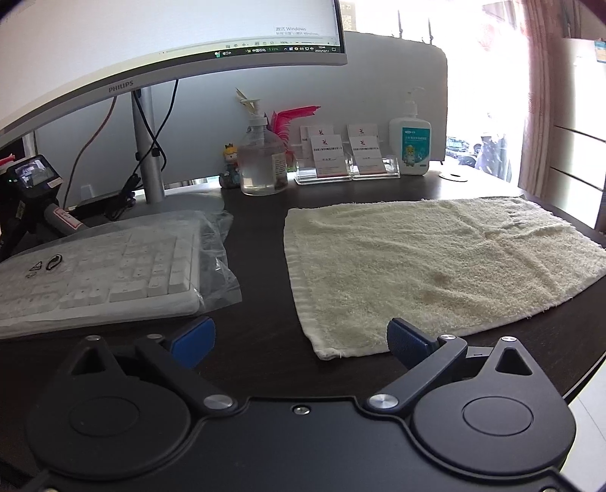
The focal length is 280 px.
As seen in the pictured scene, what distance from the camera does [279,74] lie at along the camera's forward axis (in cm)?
46.1

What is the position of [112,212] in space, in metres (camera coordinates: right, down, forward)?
(-0.308, -0.062, 0.386)

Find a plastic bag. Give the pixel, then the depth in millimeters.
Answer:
(102, 273), 219 millimeters

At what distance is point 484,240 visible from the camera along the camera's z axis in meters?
0.274

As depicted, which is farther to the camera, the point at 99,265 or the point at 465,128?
the point at 465,128

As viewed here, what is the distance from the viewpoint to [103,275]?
21.6 cm

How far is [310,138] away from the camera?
52.0 cm

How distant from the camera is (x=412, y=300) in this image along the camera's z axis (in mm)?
200

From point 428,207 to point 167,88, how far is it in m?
0.507

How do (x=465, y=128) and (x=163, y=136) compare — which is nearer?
(x=163, y=136)

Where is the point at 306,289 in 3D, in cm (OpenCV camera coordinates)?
(0.5, 3.1, 22.3)

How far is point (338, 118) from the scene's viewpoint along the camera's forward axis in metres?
0.525

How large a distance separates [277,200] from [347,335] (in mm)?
292

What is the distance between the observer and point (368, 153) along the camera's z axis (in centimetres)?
53.2

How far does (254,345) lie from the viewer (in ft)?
0.572

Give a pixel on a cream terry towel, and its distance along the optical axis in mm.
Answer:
(428, 261), 244 mm

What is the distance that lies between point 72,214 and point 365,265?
22.62 inches

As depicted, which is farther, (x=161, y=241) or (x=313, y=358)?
(x=161, y=241)

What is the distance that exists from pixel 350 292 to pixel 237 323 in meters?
0.088

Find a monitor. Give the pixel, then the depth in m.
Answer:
(159, 42), 0.252 m
